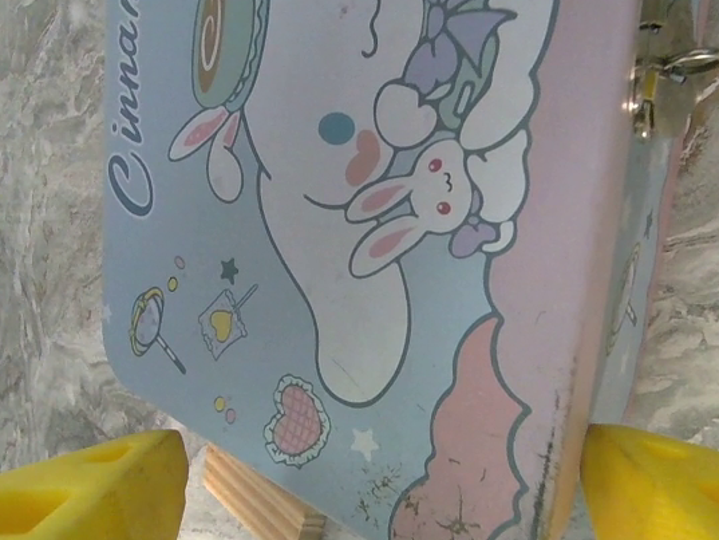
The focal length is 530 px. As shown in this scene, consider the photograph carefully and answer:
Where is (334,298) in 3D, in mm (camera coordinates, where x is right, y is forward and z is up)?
(-5, 94, -5)

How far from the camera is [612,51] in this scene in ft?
0.207

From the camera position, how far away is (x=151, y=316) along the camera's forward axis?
0.439 ft

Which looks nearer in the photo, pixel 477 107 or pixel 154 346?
pixel 477 107

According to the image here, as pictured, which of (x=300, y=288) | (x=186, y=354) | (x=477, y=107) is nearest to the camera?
(x=477, y=107)

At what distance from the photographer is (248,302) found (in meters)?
0.110

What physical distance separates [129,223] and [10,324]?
0.357 m

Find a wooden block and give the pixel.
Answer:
[260,507]

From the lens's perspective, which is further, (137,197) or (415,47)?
(137,197)

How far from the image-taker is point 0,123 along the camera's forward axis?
15.62 inches

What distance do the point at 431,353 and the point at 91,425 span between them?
1.067 ft

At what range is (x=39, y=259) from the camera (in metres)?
0.369

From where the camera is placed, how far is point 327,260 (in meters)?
0.095

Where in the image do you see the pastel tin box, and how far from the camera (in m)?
(379, 205), 0.086 m

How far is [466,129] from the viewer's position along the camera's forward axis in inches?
2.95

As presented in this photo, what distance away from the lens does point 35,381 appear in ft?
1.286

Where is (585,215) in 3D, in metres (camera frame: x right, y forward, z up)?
(0.029, 0.066, 0.007)

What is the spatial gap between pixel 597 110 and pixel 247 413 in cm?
8.8
